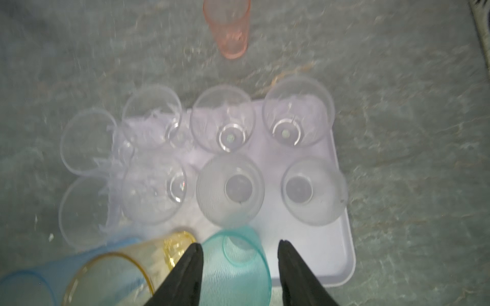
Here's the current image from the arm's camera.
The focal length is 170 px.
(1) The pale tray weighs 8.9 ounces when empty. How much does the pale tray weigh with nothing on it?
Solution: 8.9 ounces
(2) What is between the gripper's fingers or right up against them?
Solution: A teal see-through cup
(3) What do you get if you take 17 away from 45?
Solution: Taking 17 away from 45 leaves 28.
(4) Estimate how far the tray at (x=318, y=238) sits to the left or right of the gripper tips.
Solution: That's 119 mm to the right.
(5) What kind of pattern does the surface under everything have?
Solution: It is grey with streaky, wood-like markings.
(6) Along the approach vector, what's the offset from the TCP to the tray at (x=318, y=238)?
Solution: Something like 111 mm.
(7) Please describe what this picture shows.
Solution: A gripper's dark fingers reach over a pale tray with clear cups in and around it, with some coloured cups nearby, on a grey surface.
